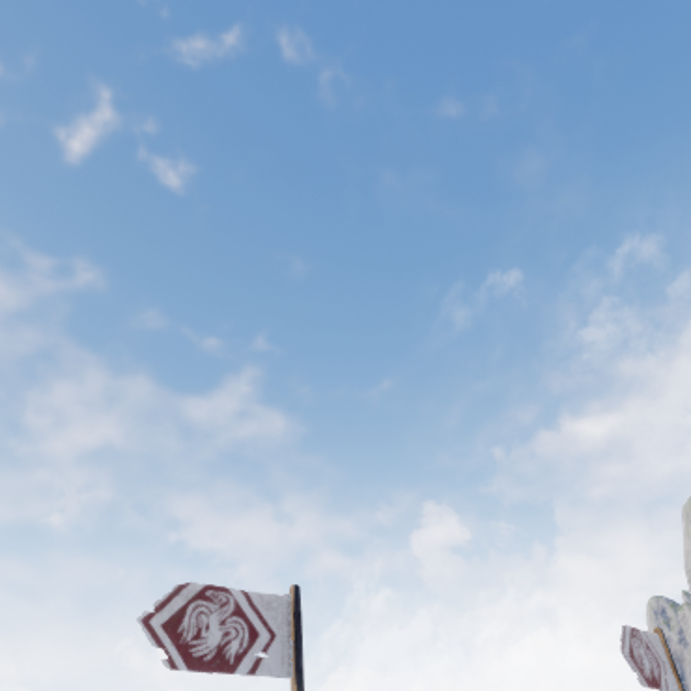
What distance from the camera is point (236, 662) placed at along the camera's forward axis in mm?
9454

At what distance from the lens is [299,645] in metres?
10.2

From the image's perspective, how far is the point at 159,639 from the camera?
353 inches

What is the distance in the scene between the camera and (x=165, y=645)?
8974mm

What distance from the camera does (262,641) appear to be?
9936 millimetres

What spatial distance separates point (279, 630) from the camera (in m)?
10.2

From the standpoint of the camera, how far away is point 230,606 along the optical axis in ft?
32.8

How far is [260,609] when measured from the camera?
10276mm

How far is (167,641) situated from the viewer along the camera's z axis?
902 cm
